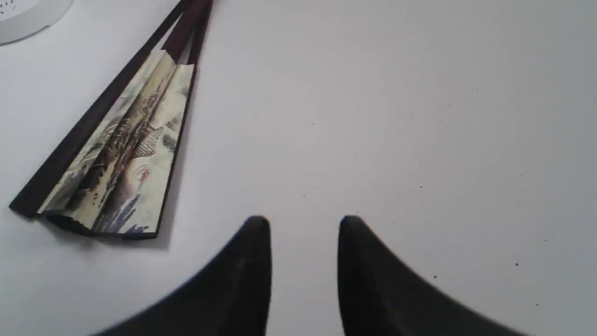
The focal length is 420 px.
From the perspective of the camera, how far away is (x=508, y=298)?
30.1cm

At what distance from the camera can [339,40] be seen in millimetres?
461

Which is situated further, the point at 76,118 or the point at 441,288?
the point at 76,118

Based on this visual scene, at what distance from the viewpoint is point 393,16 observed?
0.474m

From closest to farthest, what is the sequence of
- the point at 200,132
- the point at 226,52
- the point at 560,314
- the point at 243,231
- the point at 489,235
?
the point at 243,231, the point at 560,314, the point at 489,235, the point at 200,132, the point at 226,52

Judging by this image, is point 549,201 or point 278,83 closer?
point 549,201

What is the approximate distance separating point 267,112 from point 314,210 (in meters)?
0.116

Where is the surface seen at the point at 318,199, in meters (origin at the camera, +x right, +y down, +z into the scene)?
(0.014, 0.045, 0.357)

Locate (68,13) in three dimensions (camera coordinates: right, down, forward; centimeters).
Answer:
(-29.1, -16.4, 52.8)

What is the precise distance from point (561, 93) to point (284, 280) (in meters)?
0.307

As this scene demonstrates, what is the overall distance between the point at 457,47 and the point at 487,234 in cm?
20.5

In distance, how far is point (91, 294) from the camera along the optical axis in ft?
1.075

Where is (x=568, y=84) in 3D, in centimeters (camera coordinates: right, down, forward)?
(25.2, -5.8, 40.4)

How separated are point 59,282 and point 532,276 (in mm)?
359

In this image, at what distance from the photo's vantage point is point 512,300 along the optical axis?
300 millimetres

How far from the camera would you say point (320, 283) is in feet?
1.042

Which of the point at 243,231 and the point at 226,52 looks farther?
the point at 226,52

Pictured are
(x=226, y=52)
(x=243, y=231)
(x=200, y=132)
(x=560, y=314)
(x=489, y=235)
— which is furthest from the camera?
(x=226, y=52)

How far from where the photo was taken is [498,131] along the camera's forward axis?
14.95 inches

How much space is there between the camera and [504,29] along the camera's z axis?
45.0 centimetres

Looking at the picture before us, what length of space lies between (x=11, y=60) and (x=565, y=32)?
60.9cm

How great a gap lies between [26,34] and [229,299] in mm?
557

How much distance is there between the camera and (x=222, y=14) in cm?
50.0
